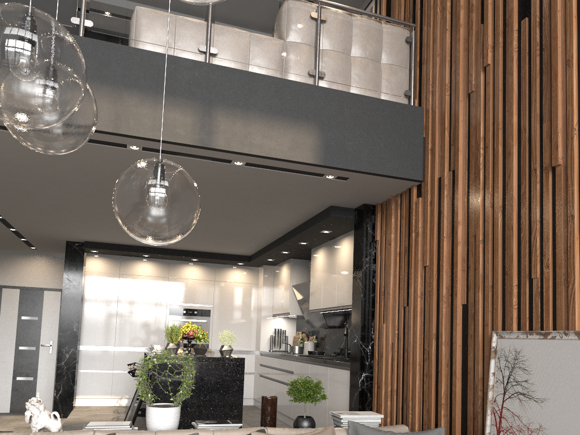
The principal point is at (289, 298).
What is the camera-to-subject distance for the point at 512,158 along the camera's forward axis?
9.80ft

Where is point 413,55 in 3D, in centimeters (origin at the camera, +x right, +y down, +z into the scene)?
(101, -199, 406)

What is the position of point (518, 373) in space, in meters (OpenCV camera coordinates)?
(1.29, 0.42, 2.80)

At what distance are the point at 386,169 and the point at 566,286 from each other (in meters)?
1.71

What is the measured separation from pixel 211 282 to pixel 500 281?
568cm

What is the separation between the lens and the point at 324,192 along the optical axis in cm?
435

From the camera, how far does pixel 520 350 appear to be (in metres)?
2.80

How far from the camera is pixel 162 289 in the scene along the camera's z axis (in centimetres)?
785

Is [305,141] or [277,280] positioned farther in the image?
[277,280]

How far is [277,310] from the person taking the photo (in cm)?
780

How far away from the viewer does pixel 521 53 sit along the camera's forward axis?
299 centimetres

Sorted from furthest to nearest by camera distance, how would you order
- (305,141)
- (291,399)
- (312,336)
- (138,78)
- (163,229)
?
(312,336) → (291,399) → (305,141) → (138,78) → (163,229)

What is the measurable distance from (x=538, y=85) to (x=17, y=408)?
8375 mm

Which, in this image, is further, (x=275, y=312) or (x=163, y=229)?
(x=275, y=312)

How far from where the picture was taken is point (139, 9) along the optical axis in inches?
134

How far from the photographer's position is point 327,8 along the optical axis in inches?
153

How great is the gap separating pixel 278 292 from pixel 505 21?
5.20 metres

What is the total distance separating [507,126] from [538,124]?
0.85 ft

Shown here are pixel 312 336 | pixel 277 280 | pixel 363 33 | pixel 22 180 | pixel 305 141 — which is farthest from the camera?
pixel 277 280

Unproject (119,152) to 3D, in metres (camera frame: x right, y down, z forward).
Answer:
(-1.22, -1.05, 3.55)

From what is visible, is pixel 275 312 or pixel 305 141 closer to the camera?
pixel 305 141

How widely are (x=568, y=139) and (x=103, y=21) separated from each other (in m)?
2.98

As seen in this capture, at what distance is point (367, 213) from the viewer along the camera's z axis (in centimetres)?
464
